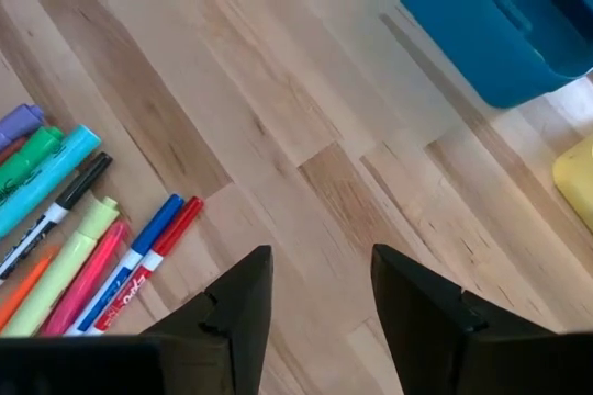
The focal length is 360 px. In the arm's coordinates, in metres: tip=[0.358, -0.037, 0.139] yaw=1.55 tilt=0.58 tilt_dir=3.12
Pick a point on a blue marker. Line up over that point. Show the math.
Blue marker: pixel (145, 240)
Going straight down, the gripper lands at: (304, 269)
Gap right in the picture ≈ -0.110 m
Gap up in the picture ≈ 0.019 m
Picture right, in the arm's axes = (cos(yaw), sin(yaw)) = (cos(1.55), sin(1.55)) = (0.021, 1.000)
Picture up, in the arm's axes = (-sin(yaw), cos(yaw)) = (-1.000, 0.021)
Move = gap right × picture right + gap up × picture up = -0.110 × (0.021, 1.000) + 0.019 × (-1.000, 0.021) = (-0.021, -0.110) m
Target = tip + move = (0.358, -0.037) + (-0.021, -0.110) = (0.337, -0.147) m
Distance to move = √((-0.021)² + (-0.110)²) = 0.112 m
Lined up before the move (within 0.02 m)? 0.112 ≥ 0.02, so no
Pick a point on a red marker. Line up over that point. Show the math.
Red marker: pixel (169, 237)
Going straight down, the gripper lands at: (304, 269)
Gap right in the picture ≈ -0.094 m
Gap up in the picture ≈ 0.021 m
Picture right, in the arm's axes = (cos(yaw), sin(yaw)) = (cos(1.55), sin(1.55)) = (0.021, 1.000)
Picture up, in the arm's axes = (-sin(yaw), cos(yaw)) = (-1.000, 0.021)
Move = gap right × picture right + gap up × picture up = -0.094 × (0.021, 1.000) + 0.021 × (-1.000, 0.021) = (-0.023, -0.094) m
Target = tip + move = (0.358, -0.037) + (-0.023, -0.094) = (0.335, -0.131) m
Distance to move = √((-0.023)² + (-0.094)²) = 0.097 m
Lined up before the move (within 0.02 m)? 0.097 ≥ 0.02, so no
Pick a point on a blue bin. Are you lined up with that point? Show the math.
Blue bin: pixel (523, 45)
Going straight down, the gripper lands at: (304, 269)
Gap right in the picture ≈ 0.142 m
Gap up in the picture ≈ 0.142 m
Picture right, in the arm's axes = (cos(yaw), sin(yaw)) = (cos(1.55), sin(1.55)) = (0.021, 1.000)
Picture up, in the arm's axes = (-sin(yaw), cos(yaw)) = (-1.000, 0.021)
Move = gap right × picture right + gap up × picture up = 0.142 × (0.021, 1.000) + 0.142 × (-1.000, 0.021) = (-0.139, 0.145) m
Target = tip + move = (0.358, -0.037) + (-0.139, 0.145) = (0.219, 0.108) m
Distance to move = √((-0.139)² + 0.145²) = 0.201 m
Lined up (within 0.02 m)? 0.201 ≥ 0.02, so no
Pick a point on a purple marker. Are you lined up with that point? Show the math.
Purple marker: pixel (20, 122)
Going straight down, the gripper lands at: (304, 269)
Gap right in the picture ≈ -0.205 m
Gap up in the picture ≈ 0.103 m
Picture right, in the arm's axes = (cos(yaw), sin(yaw)) = (cos(1.55), sin(1.55)) = (0.021, 1.000)
Picture up, in the arm's axes = (-sin(yaw), cos(yaw)) = (-1.000, 0.021)
Move = gap right × picture right + gap up × picture up = -0.205 × (0.021, 1.000) + 0.103 × (-1.000, 0.021) = (-0.107, -0.203) m
Target = tip + move = (0.358, -0.037) + (-0.107, -0.203) = (0.251, -0.240) m
Distance to move = √((-0.107)² + (-0.203)²) = 0.229 m
Lined up (within 0.02 m)? 0.229 ≥ 0.02, so no
